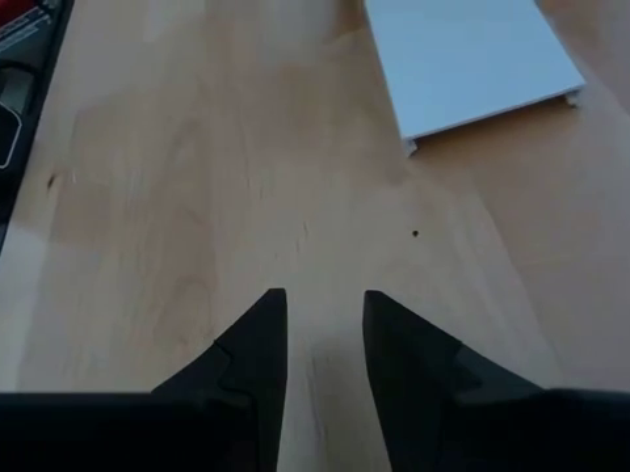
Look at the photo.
[request] How much farther into the scene does the spot at (x=50, y=189) lie than the spot at (x=415, y=63)?
[reply] 0.057 m
[request] depth check: the spot at (x=253, y=373) vs the spot at (x=124, y=341), which is farther
[reply] The spot at (x=124, y=341)
[request] Roughly how far is the spot at (x=50, y=189) from the spot at (x=253, y=373) in the actual scene?
[reply] 0.190 m
[request] Which is farther away in this picture, the spot at (x=145, y=21) or the spot at (x=229, y=222)?
[reply] The spot at (x=145, y=21)
[request] From where this photo was taken, how far away is the spot at (x=411, y=281)?
[reply] 0.118 m
[request] how far apart the spot at (x=145, y=21) and the spot at (x=124, y=341)
[reply] 0.214 m
[request] What's the distance between the spot at (x=415, y=63) and the spot at (x=229, y=222)?
[reply] 0.083 m
